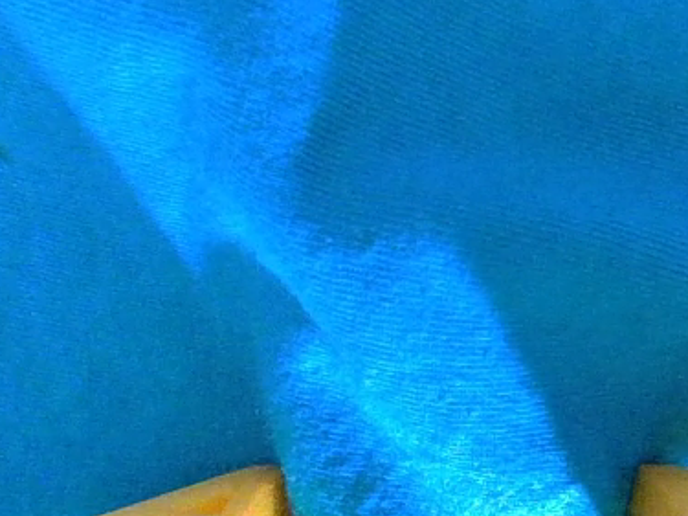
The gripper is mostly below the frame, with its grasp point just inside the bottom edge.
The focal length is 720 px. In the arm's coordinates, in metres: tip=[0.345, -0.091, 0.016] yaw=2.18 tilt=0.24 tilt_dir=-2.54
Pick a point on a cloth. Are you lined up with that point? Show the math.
Cloth: at (459, 160)
Going straight down, the gripper lands at: (462, 502)
Gap right in the picture ≈ 0.001 m
Gap up in the picture ≈ 0.045 m
Picture right, in the arm's axes = (cos(yaw), sin(yaw)) = (cos(2.18), sin(2.18)) = (-0.572, 0.820)
Picture up, in the arm's axes = (-sin(yaw), cos(yaw)) = (-0.820, -0.572)
Move = gap right · picture right + gap up · picture up = 0.001 · (-0.572, 0.820) + 0.045 · (-0.820, -0.572) = (-0.037, -0.025) m
New position = tip + move = (0.345, -0.091) + (-0.037, -0.025) = (0.308, -0.116) m
Length of the move = √((-0.037)² + (-0.025)²) = 0.045 m
Lined up (within 0.02 m)? 0.045 ≥ 0.02, so no
